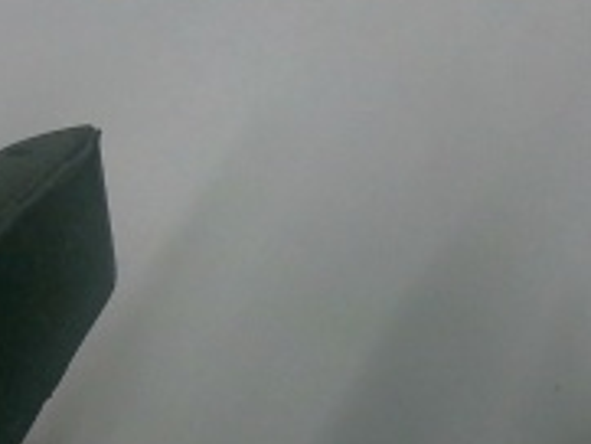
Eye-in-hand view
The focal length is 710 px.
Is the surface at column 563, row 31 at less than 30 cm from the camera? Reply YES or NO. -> YES.
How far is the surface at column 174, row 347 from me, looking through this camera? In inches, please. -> I'd estimate 5.9 in.
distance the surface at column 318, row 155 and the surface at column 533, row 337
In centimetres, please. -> About 6.2 cm, straight-line.
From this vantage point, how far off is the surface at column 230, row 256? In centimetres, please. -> Looks like 15.5 cm.
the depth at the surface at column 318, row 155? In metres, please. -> Estimated at 0.160 m.
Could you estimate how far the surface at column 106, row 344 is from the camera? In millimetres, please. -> Roughly 154 mm.
